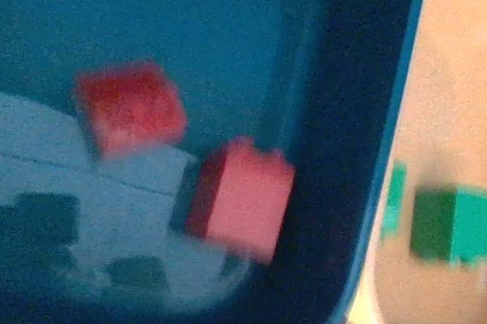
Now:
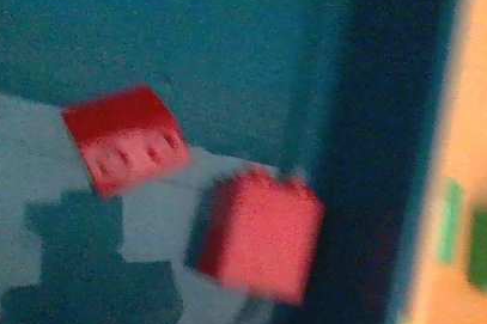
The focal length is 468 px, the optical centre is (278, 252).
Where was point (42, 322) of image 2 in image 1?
[44, 271]
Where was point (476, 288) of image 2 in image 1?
[417, 258]
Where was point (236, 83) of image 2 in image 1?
[219, 68]
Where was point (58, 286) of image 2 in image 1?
[59, 240]
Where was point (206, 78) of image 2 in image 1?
[194, 62]
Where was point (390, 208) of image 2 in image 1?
[351, 180]
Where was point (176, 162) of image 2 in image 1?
[173, 127]
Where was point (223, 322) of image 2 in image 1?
[203, 278]
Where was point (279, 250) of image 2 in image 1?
[258, 213]
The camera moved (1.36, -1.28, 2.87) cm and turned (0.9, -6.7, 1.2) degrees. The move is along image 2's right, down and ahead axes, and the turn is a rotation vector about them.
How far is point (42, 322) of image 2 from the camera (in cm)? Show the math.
Match in image 1: (44, 271)
Lens distortion: small
With the camera's turn undone = (44, 271) rotated by (-0.9, 6.7, -1.2) degrees = (109, 281)
Parallax in x = 109 − 42 = 67 px
Pixels from centre = 109 − 278 = -169 px
Depth = (focal length × move right − pixels from centre × move ahead) / parallax = (468 × 1.36 − (-169) × 2.87) / 67 = (636.48 − (-485.03)) / 67 = 1121.51 / 67 = 16.7 cm
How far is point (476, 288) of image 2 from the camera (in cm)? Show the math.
Match in image 1: (417, 258)
Lens distortion: small
With the camera's turn undone = (417, 258) rotated by (-0.9, 6.7, -1.2) degrees = (479, 262)
Parallax in y = 262 − 288 = -26 px
Pixels from centre = 262 − 252 = 10 px
Depth = (focal length × move down − pixels from centre × move ahead) / parallax = (468 × (-1.28) − 10 × 2.87) / (-26) = (-599.04 − 28.7) / (-26) = -627.74 / (-26) = 24.1 cm
